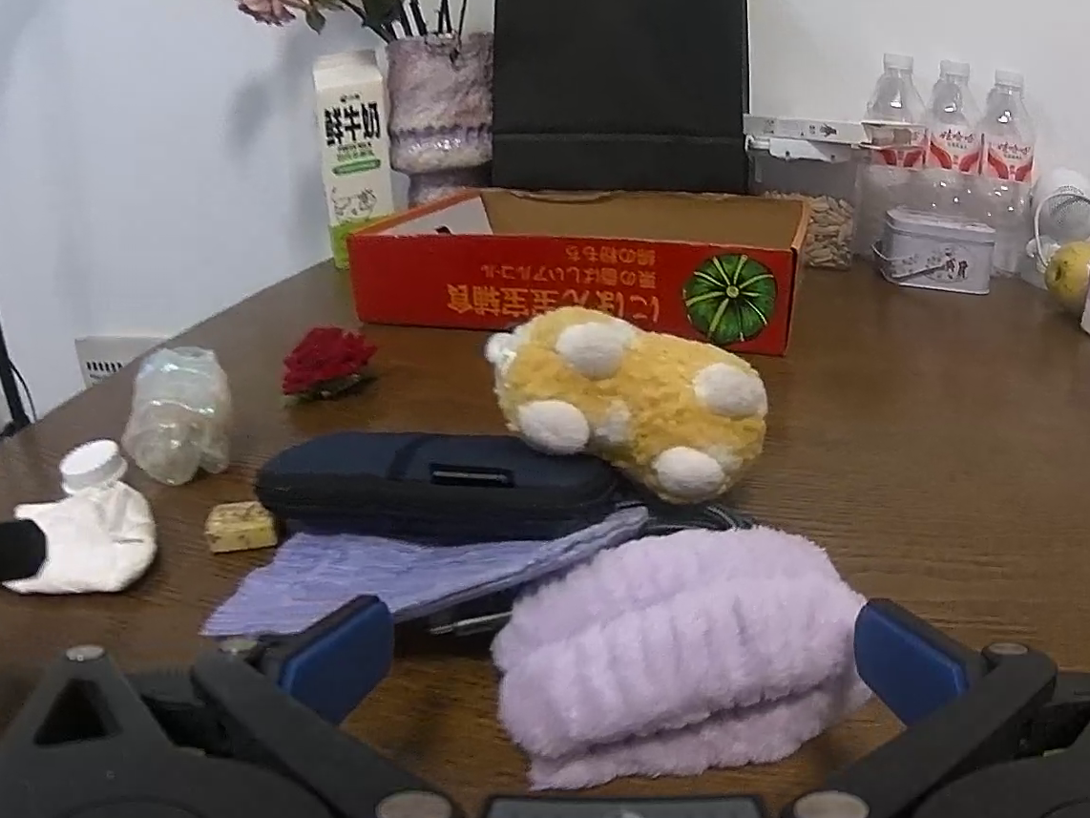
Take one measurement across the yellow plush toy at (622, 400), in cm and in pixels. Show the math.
Real size ≈ 4.8 cm
Opposite edges: (600, 457), (649, 332)
Size in pixels = √((649 - 600)² + (457 - 332)²) = 134 px
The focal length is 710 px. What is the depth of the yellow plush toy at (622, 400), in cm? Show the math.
Distance = focal length · real size / size in pixels = 710 · 4.8 / 134 = 25.4 cm
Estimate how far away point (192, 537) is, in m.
0.271
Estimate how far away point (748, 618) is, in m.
0.161
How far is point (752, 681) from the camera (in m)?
0.155
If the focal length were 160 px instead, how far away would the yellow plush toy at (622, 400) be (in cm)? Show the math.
Distance = focal length · real size / size in pixels = 160 · 4.8 / 134 = 5.7 cm
